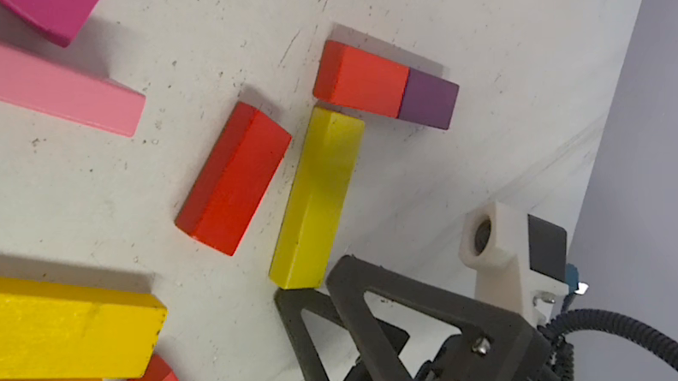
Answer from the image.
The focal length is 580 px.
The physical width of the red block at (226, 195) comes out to 0.031 m.
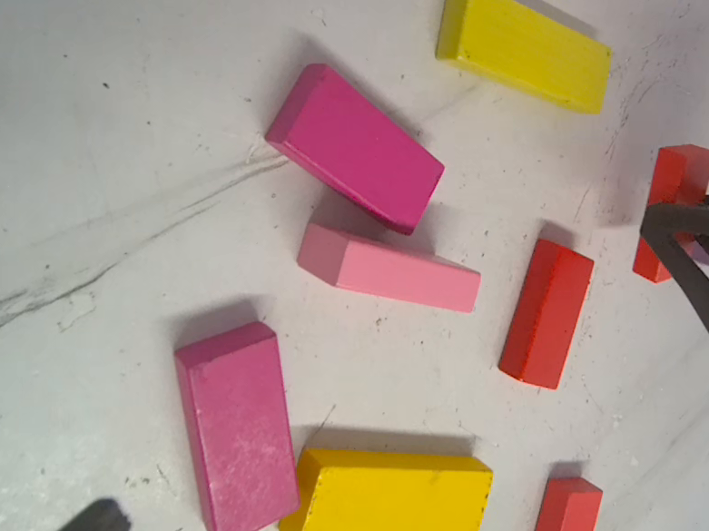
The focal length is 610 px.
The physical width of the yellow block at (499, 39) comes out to 0.031 m.
